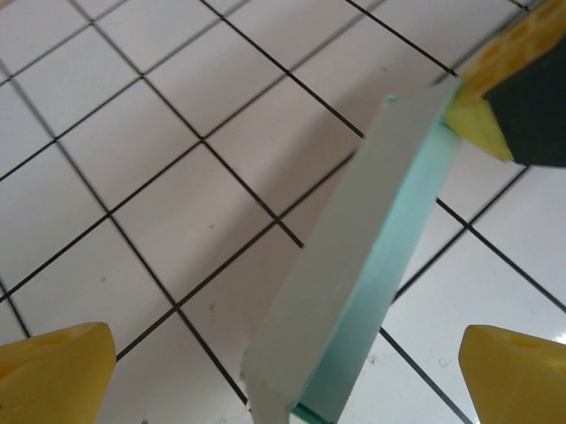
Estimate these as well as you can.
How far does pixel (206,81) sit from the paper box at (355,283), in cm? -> About 27.1 centimeters, straight-line.
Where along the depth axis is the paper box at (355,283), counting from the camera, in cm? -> About 11.8 centimeters.
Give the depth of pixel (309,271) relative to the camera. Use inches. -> Its depth is about 5.5 inches.
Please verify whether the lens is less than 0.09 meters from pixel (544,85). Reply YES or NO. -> NO
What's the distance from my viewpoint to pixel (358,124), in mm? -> Its depth is about 294 millimeters.
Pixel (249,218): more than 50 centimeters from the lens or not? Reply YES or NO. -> NO
